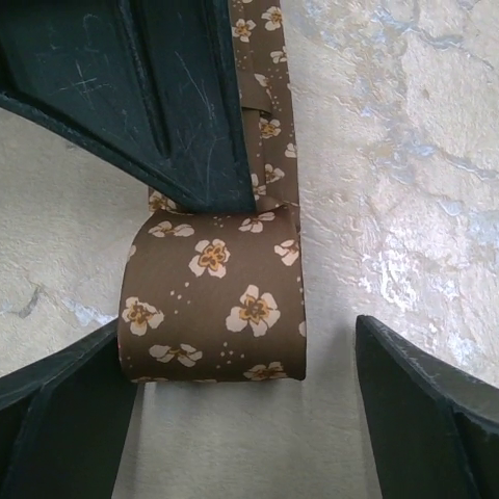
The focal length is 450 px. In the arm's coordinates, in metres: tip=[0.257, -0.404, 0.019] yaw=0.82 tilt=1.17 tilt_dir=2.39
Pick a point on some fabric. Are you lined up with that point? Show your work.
Fabric: pixel (211, 326)
Where the gripper would land if it went straight down: (248, 325)
Offset right in the picture ≈ -0.007 m
Offset up in the picture ≈ -0.008 m
Picture right, in the arm's axes = (cos(yaw), sin(yaw)) = (cos(0.82), sin(0.82)) = (0.682, 0.731)
Picture up, in the arm's axes = (-sin(yaw), cos(yaw)) = (-0.731, 0.682)
Move = offset right × picture right + offset up × picture up = -0.007 × (0.682, 0.731) + (-0.008) × (-0.731, 0.682) = (0.001, -0.011) m
Target = tip + move = (0.257, -0.404) + (0.001, -0.011) = (0.258, -0.415) m
Distance to move = √(0.001² + (-0.011)²) = 0.011 m
Lined up (within 0.02 m)? 0.011 < 0.02, so yes
